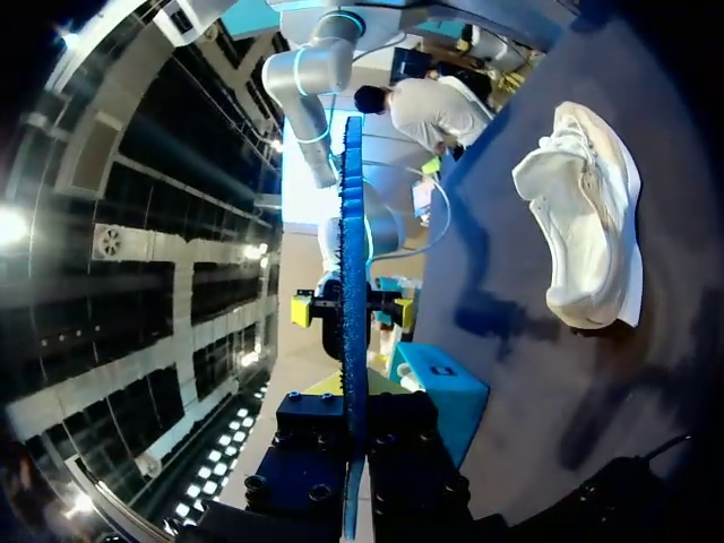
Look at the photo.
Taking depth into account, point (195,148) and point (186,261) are 2.13 m apart.
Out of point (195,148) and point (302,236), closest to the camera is point (302,236).
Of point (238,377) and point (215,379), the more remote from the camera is point (238,377).
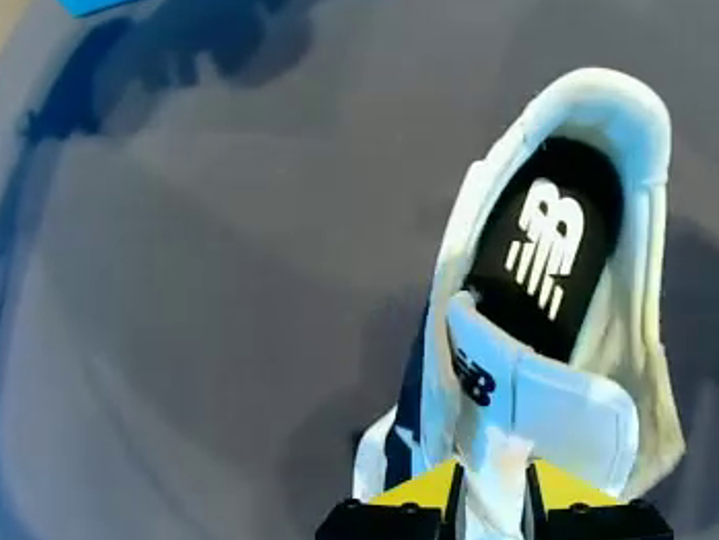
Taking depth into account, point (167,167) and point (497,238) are 0.22 m apart.
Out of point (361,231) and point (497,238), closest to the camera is point (497,238).
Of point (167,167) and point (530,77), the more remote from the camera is point (167,167).
